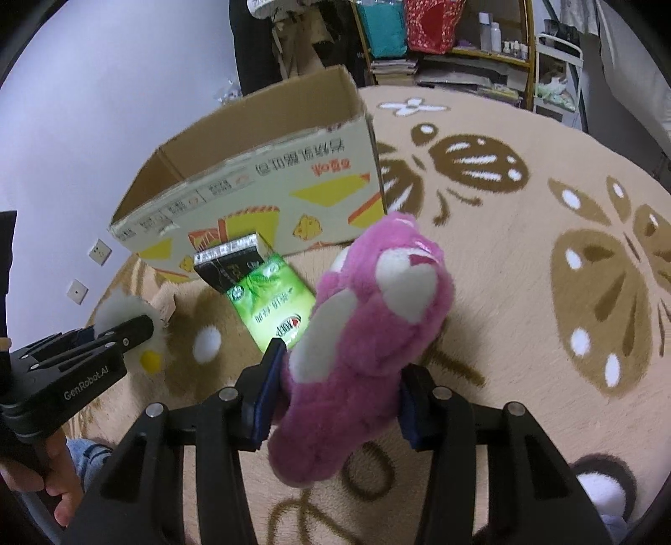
Question: Say whether the pink plush bear located at 369,327 is located less than 200 mm from the camera that shot this. (Y/N)
Answer: Y

Question: Tell me the distance from the camera to the box located at 268,188.
Answer: about 162 mm

Question: Is the white toy located at 122,310 more distant from the camera than 300 mm? (Y/N)
Answer: N

Question: depth of the spot at 304,393
Answer: about 82 mm

